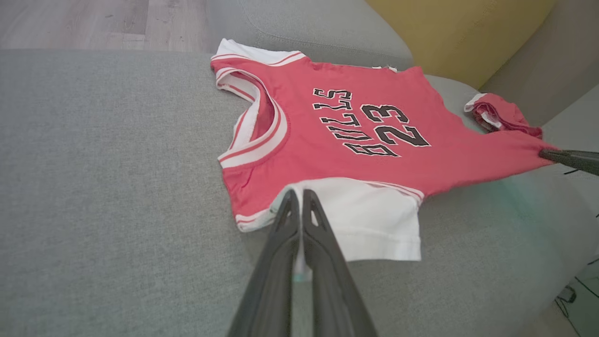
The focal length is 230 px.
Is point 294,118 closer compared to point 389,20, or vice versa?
point 294,118

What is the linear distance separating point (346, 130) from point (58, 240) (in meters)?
0.29

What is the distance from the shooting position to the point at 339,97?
33.9cm

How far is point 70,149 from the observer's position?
0.19 metres

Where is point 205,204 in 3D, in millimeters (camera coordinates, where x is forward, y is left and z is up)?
(195, 80, -22)

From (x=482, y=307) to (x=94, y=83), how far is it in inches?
19.13

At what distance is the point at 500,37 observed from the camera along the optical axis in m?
0.65

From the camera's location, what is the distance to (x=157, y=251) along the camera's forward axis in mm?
166

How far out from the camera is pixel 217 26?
0.71 m

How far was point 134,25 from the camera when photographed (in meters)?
0.95

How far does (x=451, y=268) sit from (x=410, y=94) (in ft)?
1.01

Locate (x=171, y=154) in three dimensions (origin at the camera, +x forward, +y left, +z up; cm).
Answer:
(21.3, 11.9, 2.2)

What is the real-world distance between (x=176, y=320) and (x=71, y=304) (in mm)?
65

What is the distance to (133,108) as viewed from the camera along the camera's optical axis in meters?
0.23

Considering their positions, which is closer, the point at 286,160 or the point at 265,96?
the point at 286,160

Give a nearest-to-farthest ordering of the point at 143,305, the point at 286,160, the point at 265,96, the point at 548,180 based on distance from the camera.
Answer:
1. the point at 143,305
2. the point at 286,160
3. the point at 265,96
4. the point at 548,180

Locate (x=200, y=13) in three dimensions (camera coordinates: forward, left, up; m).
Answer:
(1.159, 0.512, 0.859)

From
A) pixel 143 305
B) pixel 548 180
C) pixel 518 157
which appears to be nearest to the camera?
pixel 143 305

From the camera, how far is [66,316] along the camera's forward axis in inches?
5.22

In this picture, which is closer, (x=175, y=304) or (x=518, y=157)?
(x=175, y=304)

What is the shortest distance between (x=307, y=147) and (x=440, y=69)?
2.392 feet

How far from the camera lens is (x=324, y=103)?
0.32m

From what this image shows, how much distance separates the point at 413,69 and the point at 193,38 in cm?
97.9
